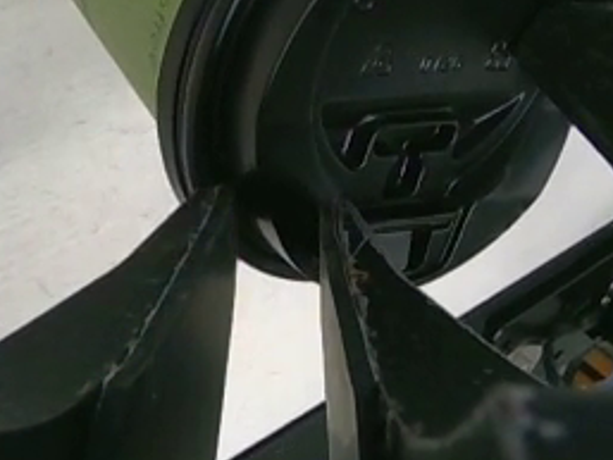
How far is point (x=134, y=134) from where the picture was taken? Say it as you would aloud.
Two hundred seventy-six millimetres.
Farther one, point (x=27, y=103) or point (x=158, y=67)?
Point (x=27, y=103).
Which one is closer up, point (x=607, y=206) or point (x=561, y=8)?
Point (x=561, y=8).
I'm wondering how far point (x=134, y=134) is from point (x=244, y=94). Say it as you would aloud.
One hundred forty-one millimetres.
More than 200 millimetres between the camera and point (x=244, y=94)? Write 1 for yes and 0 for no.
0
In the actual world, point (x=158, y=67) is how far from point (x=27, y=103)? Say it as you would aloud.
One hundred seven millimetres.
